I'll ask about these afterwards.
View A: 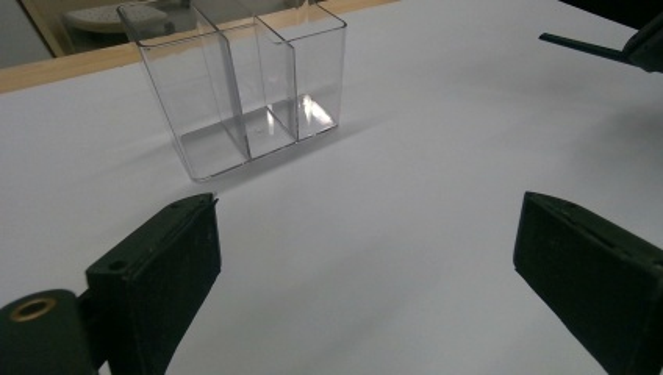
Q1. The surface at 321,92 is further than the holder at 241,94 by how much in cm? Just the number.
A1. 4.0

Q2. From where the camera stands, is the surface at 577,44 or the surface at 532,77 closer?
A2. surface at 577,44

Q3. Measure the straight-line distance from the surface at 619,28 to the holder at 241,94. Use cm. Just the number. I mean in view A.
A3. 51.7

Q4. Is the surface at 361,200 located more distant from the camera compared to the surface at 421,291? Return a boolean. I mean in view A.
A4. True

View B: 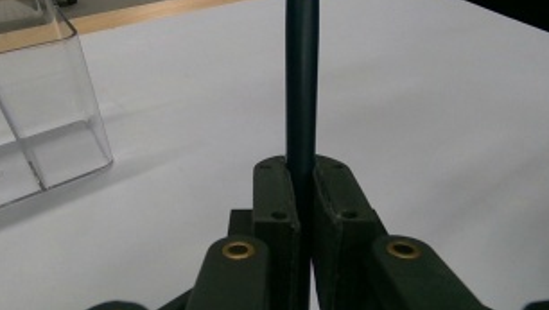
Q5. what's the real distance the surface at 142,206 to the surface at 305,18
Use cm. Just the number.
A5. 16.9

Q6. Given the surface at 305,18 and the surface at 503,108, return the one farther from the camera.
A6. surface at 503,108

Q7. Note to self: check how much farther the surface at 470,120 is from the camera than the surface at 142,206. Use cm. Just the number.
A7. 8.0

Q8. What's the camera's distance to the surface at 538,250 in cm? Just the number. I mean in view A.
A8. 8.7

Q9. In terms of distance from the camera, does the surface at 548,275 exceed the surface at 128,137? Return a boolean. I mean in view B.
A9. False

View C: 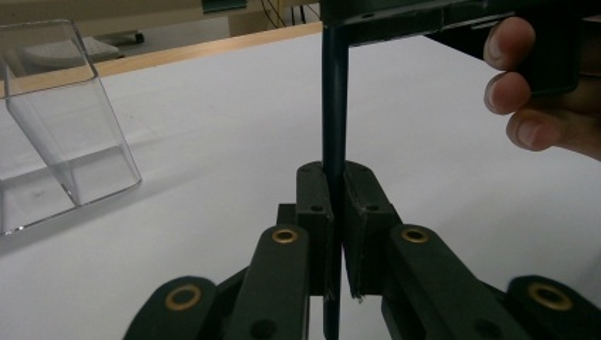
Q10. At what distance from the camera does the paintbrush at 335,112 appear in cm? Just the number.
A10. 8.0

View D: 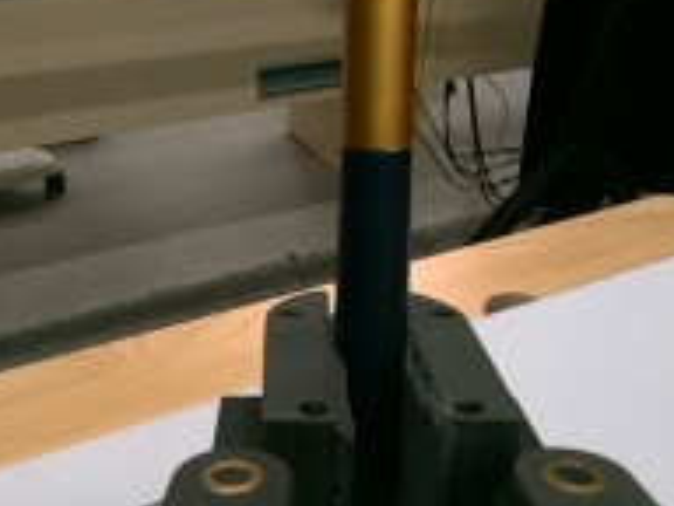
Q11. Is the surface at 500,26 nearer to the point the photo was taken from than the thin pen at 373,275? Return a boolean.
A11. False

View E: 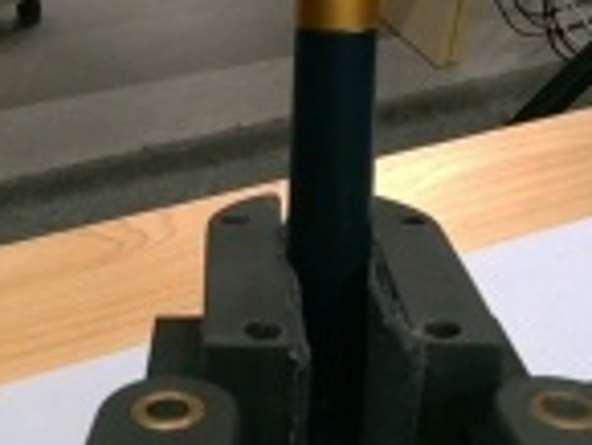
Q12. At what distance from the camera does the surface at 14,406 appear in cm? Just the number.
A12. 29.4

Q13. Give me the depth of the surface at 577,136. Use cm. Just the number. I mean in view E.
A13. 48.7

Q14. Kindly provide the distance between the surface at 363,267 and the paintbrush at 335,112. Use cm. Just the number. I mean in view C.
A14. 4.0

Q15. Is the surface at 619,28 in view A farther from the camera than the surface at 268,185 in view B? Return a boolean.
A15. True

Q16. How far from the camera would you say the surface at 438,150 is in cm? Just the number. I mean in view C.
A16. 27.4

